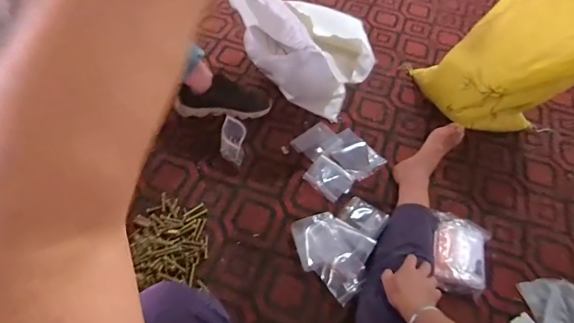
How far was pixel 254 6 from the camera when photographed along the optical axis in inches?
28.55

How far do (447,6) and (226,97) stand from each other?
3.192ft

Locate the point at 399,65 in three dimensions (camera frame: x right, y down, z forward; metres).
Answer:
(0.362, -0.309, 1.162)

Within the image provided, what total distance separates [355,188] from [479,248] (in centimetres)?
30.1

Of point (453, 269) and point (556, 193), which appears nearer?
point (453, 269)

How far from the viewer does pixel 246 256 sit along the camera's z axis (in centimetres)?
77.6

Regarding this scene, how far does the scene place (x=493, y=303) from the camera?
0.754m

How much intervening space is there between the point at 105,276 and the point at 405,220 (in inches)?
28.30

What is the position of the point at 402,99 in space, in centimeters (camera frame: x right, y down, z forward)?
(34.4, -18.4, 107.7)

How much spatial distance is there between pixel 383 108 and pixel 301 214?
401 mm

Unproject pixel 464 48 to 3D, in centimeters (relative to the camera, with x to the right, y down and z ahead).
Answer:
(44.4, -28.2, 90.2)

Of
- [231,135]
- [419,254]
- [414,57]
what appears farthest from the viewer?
[414,57]

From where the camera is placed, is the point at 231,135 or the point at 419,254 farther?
the point at 231,135

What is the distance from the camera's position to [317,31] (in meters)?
0.877

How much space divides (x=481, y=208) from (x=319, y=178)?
40.5cm

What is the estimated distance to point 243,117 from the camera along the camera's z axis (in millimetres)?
989

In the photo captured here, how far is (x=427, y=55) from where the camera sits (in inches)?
47.24

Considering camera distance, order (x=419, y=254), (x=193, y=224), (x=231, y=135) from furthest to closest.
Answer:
(x=231, y=135) → (x=193, y=224) → (x=419, y=254)

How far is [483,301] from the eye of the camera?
0.757 meters

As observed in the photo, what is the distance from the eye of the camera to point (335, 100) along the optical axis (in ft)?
3.376

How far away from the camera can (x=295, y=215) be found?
2.777 feet

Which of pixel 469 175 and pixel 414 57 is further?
pixel 414 57

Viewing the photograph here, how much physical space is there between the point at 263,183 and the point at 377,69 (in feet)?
1.903
